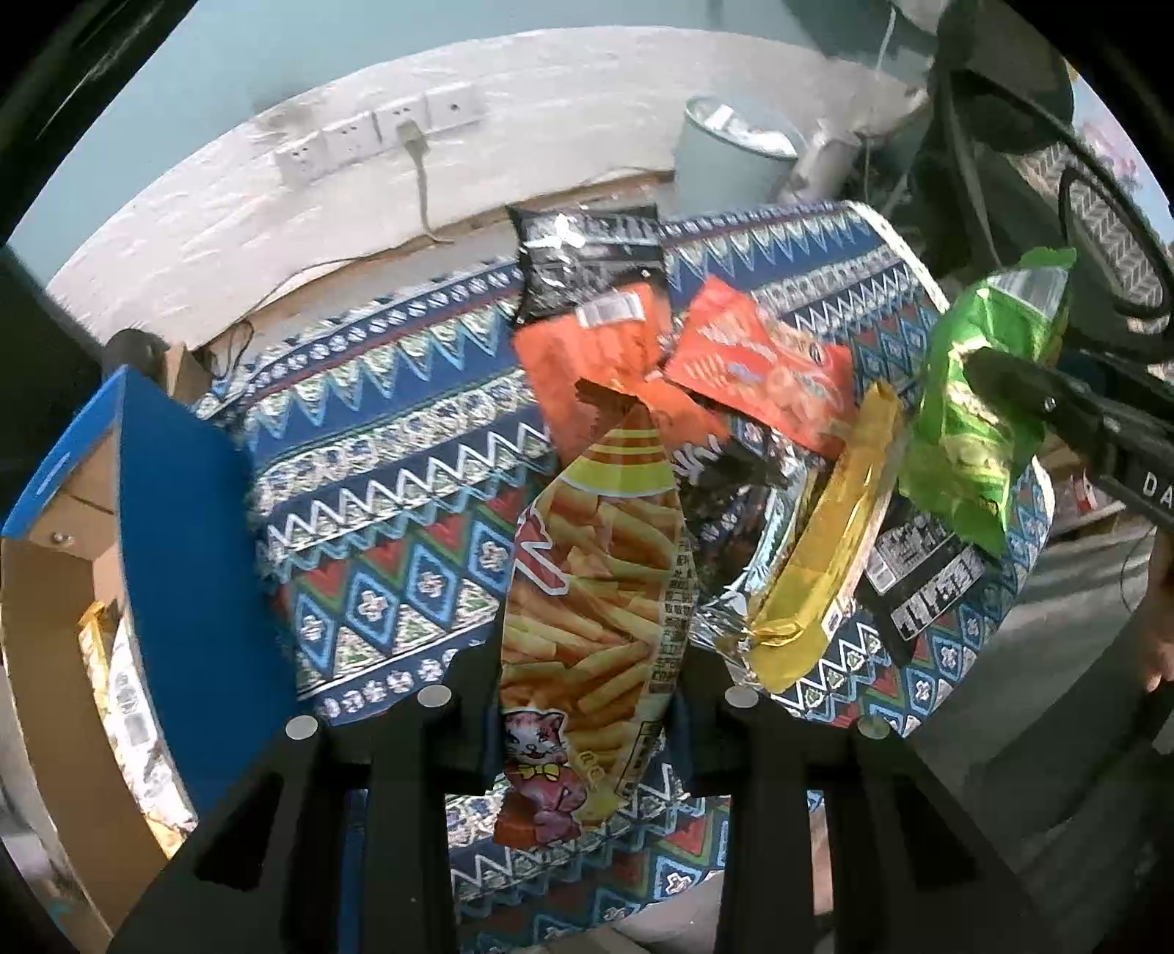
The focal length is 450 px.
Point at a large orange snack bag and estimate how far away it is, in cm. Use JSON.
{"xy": [601, 597], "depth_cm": 8.1}
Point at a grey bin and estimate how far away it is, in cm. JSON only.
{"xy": [723, 173], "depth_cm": 61.9}
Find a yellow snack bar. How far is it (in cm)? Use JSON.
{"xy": [808, 601], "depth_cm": 20.1}
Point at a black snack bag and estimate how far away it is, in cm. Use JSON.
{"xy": [572, 253], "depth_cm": 25.0}
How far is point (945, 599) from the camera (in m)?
0.206
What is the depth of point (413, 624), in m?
0.211
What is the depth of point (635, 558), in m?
0.081
